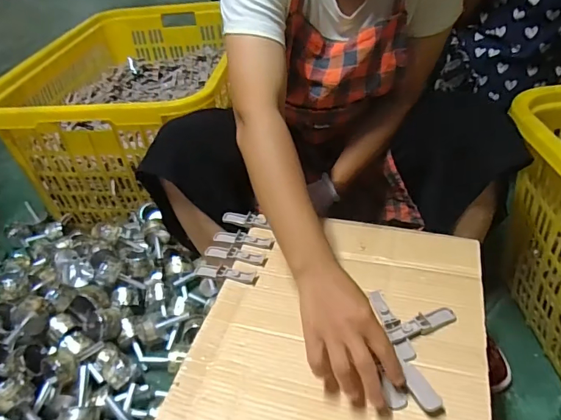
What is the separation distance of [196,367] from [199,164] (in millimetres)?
348

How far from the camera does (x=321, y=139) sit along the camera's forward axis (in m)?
0.79

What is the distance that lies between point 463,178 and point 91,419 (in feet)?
2.32

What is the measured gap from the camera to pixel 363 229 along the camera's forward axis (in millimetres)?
697

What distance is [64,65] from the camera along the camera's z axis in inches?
51.53

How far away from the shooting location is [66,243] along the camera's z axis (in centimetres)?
107.3

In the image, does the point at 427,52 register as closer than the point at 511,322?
Yes

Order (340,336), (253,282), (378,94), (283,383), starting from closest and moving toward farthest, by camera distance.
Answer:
(340,336) → (283,383) → (253,282) → (378,94)

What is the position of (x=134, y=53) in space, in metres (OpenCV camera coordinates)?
(-0.540, -0.578, 1.596)

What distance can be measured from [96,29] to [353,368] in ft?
4.82

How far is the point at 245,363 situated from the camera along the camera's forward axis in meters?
0.53

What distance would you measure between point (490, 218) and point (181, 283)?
0.65m

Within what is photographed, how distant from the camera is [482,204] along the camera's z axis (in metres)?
0.71

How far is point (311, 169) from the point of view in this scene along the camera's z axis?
0.81 meters

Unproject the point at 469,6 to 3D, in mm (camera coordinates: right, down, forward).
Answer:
(424, -459, 998)

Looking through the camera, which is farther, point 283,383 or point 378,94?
point 378,94

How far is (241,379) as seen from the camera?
1.695 feet

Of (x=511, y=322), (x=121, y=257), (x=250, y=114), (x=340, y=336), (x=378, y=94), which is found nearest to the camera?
(x=340, y=336)

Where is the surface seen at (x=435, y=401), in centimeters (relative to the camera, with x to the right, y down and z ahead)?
(16.1, 19.9, 46.0)

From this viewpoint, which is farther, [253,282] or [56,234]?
[56,234]

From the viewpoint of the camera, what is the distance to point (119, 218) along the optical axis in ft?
3.76

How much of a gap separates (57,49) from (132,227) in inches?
24.51

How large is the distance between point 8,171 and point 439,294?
151.0 cm
